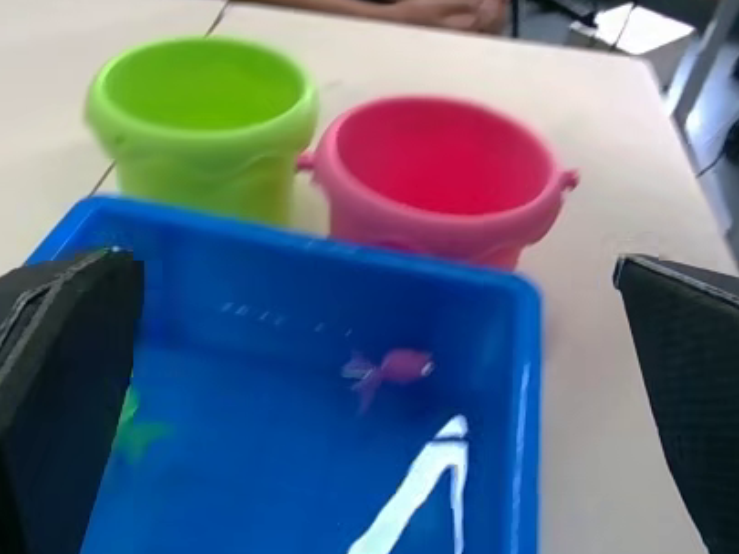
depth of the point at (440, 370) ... 325 millimetres
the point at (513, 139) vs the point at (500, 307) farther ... the point at (513, 139)
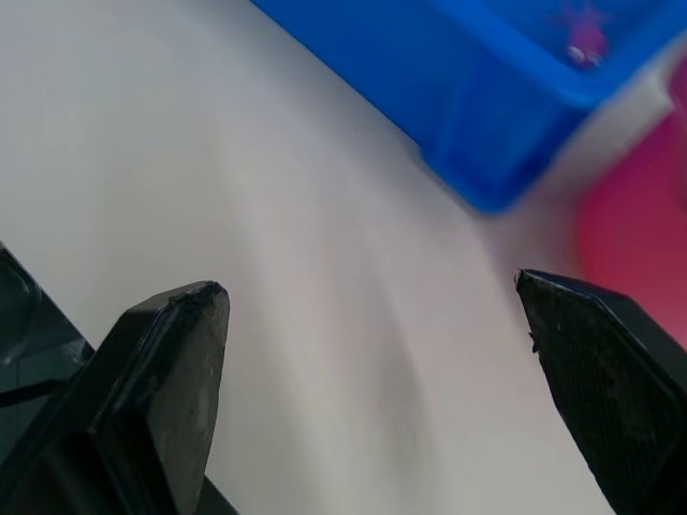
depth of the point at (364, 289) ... 193 millimetres
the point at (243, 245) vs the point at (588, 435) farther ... the point at (243, 245)
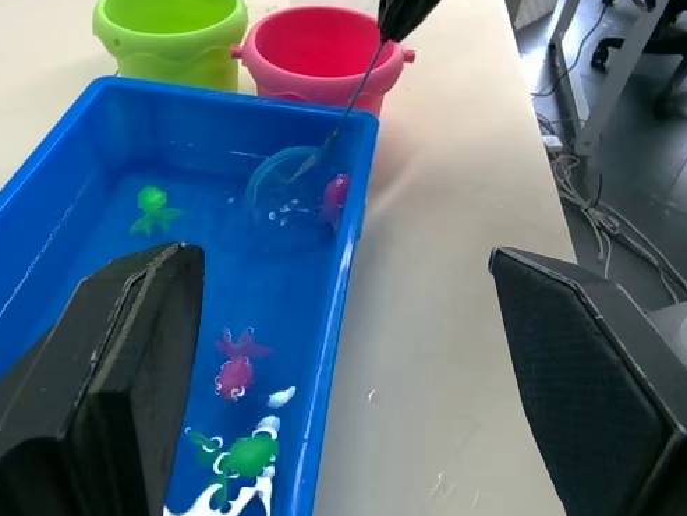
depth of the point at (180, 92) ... 358 millimetres
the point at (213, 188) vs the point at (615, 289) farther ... the point at (213, 188)
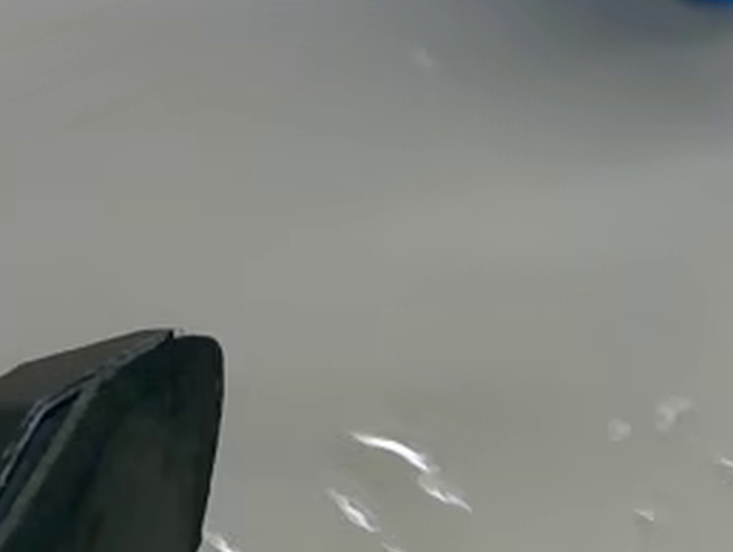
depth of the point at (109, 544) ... 74 millimetres
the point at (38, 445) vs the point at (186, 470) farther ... the point at (186, 470)
